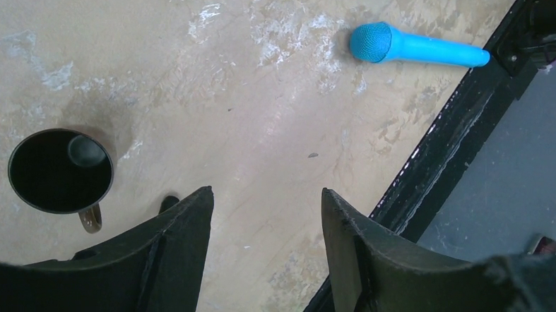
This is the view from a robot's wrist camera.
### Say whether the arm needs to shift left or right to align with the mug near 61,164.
left

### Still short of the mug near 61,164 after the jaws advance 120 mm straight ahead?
no

